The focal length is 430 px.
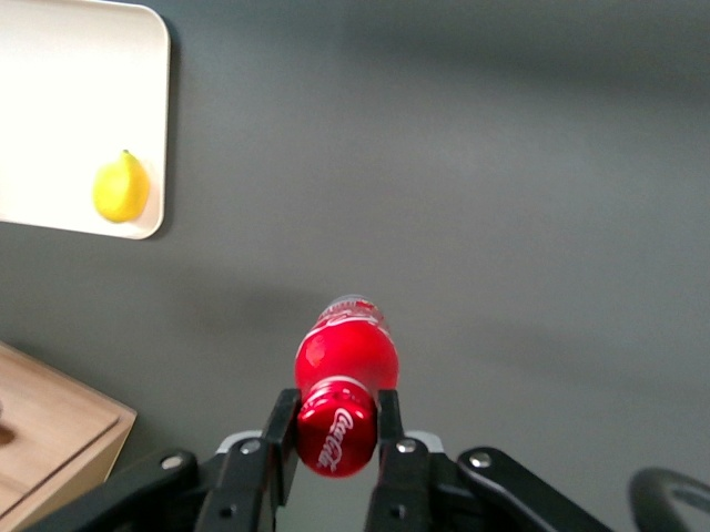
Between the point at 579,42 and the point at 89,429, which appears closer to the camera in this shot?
the point at 579,42

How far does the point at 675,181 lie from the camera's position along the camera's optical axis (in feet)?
1.604

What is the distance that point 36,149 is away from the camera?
1.713ft

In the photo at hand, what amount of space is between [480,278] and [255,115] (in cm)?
33.2

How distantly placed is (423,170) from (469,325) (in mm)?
199

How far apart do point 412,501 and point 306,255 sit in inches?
17.97

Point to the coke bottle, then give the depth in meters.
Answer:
[338, 427], 0.131 meters

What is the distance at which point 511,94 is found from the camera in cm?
48.2

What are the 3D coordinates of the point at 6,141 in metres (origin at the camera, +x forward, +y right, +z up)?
(0.523, -0.437, 0.155)

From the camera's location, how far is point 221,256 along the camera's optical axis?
20.99 inches

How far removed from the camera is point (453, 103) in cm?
48.7

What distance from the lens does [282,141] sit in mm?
504

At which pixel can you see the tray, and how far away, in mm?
(77, 133), 515 mm

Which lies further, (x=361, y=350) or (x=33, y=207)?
(x=33, y=207)

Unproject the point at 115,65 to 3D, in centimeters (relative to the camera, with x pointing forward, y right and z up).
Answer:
(49.8, -28.7, 23.6)

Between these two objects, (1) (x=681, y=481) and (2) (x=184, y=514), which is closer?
(2) (x=184, y=514)

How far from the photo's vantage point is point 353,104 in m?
0.493

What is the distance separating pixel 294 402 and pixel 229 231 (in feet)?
1.376

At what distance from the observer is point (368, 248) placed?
52.2 centimetres
